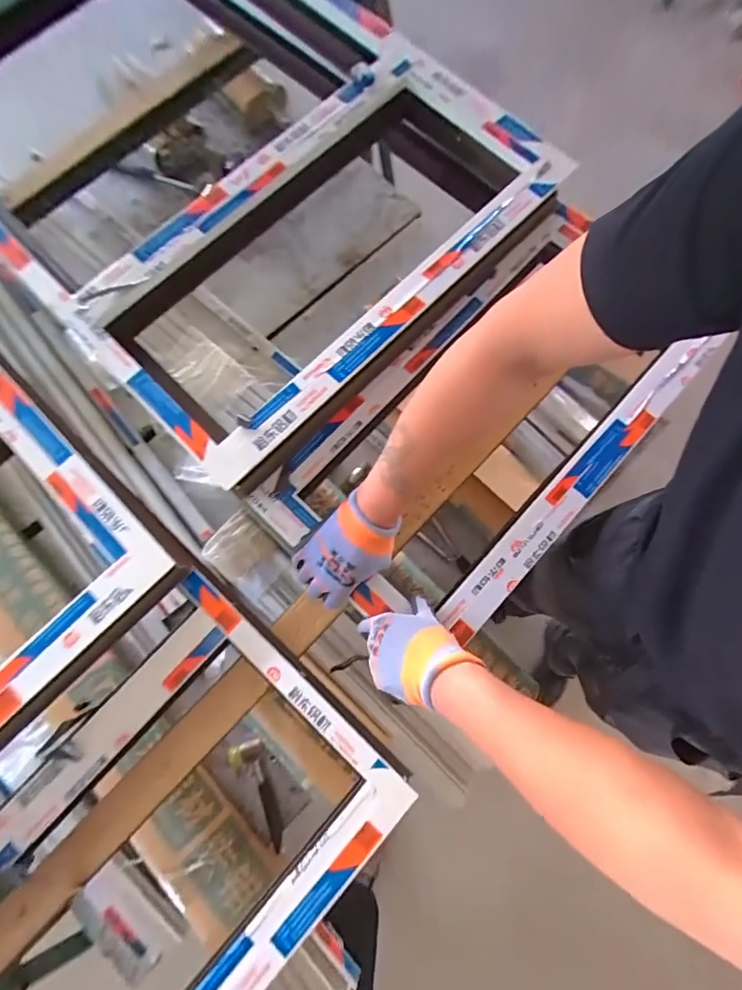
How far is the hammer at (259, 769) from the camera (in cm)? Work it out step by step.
Opposite edges: (234, 745), (280, 852)
Physical span parallel to the image plane ≈ 18.9 cm
Span in the image = √((280 - 234)² + (852 - 745)²) = 116 px
Focal length ≈ 450 px
Distance from the camera = focal length · physical span / span in the image = 450 · 18.9 / 116 = 73.3 cm
